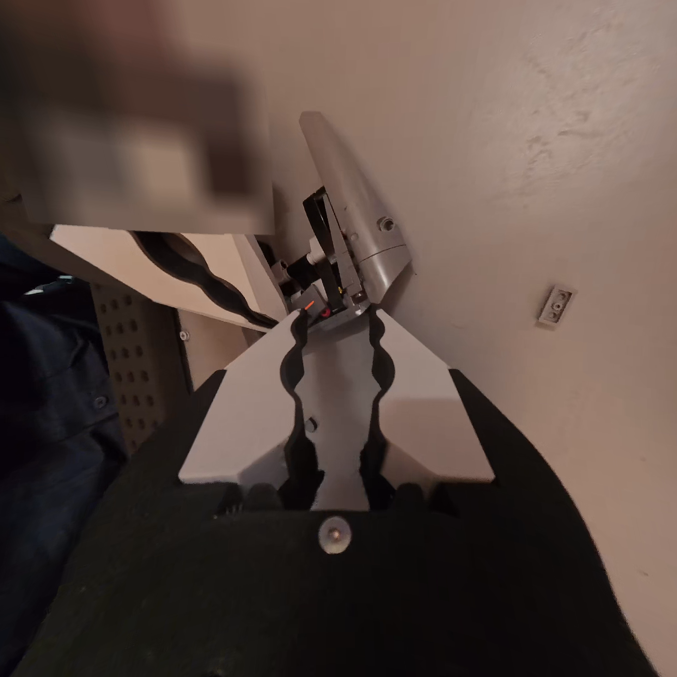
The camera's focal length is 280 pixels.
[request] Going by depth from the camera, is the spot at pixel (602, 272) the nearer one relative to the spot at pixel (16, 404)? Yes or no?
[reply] yes
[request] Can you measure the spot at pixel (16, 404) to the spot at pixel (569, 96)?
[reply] 17.0 in
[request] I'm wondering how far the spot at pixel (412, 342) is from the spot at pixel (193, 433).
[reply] 3.0 in
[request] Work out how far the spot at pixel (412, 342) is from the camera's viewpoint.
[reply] 4.2 in
